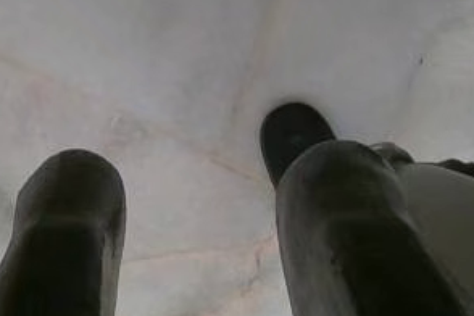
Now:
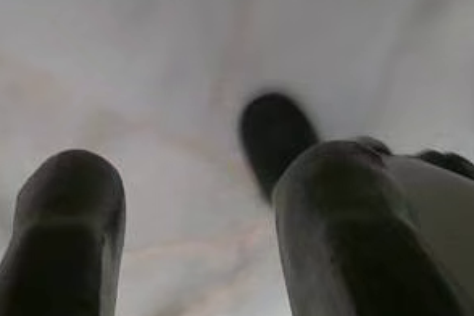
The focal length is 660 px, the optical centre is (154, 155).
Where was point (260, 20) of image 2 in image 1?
[282, 31]
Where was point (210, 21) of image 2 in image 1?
[232, 31]
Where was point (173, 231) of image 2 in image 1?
[189, 239]
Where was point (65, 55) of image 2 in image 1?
[86, 61]
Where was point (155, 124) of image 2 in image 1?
[174, 132]
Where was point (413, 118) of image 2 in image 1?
[431, 132]
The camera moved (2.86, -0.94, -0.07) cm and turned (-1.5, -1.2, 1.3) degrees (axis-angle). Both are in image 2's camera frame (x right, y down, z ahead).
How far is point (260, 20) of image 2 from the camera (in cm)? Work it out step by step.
Same point in image 1: (282, 31)
Lens distortion: small
Corrected for the turn = (282, 31) rotated by (1.5, 1.2, -1.3) degrees = (294, 9)
Parallax in x = 294 − 260 = 34 px
Pixels from centre = 294 − 154 = 140 px
Depth = (focal length × move right − pixels from centre × move ahead) / parallax = (660 × 2.86 − 140 × (-0.07)) / 34 = (1887.6 − (-9.8)) / 34 = 1897.4 / 34 = 55.8 cm
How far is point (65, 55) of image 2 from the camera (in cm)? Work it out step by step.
Same point in image 1: (86, 61)
Lens distortion: small
Corrected for the turn = (86, 61) rotated by (1.5, 1.2, -1.3) degrees = (97, 45)
Parallax in x = 97 − 65 = 32 px
Pixels from centre = 97 − 154 = -57 px
Depth = (focal length × move right − pixels from centre × move ahead) / parallax = (660 × 2.86 − (-57) × (-0.07)) / 32 = (1887.6 − 3.99) / 32 = 1883.61 / 32 = 58.9 cm
